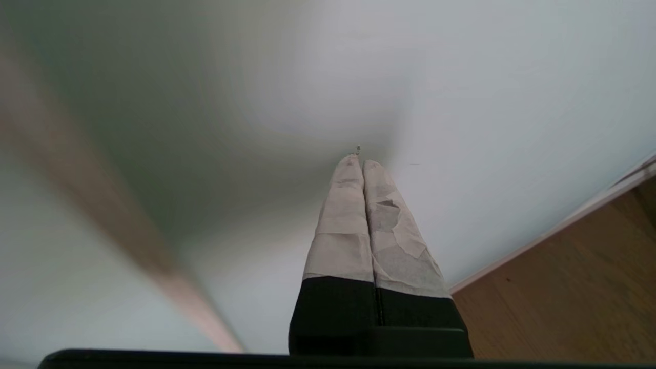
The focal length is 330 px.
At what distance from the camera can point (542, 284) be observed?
0.995 m

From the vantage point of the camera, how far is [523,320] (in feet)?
3.047

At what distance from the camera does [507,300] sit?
0.954m

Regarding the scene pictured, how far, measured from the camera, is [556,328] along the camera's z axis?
3.048ft

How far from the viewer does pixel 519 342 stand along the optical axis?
894 mm

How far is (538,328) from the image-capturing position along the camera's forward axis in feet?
3.027

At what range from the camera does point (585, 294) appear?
3.179ft

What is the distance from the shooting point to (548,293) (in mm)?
981
